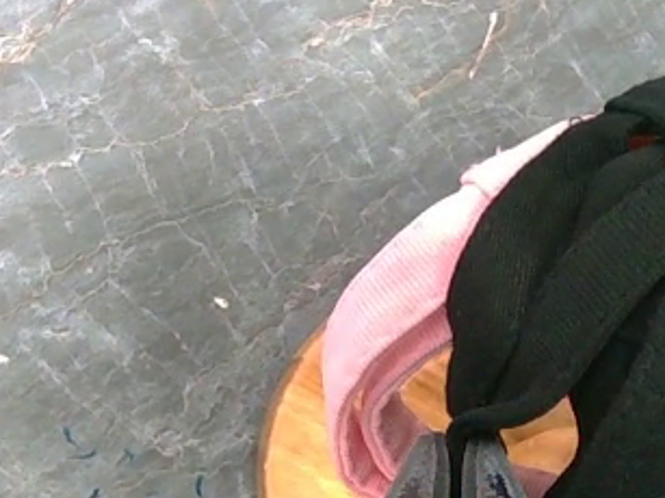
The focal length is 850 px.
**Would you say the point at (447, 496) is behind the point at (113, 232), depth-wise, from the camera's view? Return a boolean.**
false

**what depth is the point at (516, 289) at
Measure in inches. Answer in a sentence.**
From the viewpoint of this photo, the point at (516, 289) is 5.2 inches away.

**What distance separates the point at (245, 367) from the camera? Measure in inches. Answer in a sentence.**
The camera depth at the point at (245, 367) is 12.3 inches.

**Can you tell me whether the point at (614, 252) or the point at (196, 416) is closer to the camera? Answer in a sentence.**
In the depth comparison of the point at (614, 252) and the point at (196, 416), the closer one is the point at (614, 252).

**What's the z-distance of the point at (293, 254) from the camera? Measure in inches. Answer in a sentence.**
Along the camera's viewing axis, the point at (293, 254) is 12.8 inches out.

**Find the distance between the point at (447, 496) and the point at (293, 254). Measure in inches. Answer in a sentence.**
The distance separating the point at (447, 496) and the point at (293, 254) is roughly 8.7 inches.

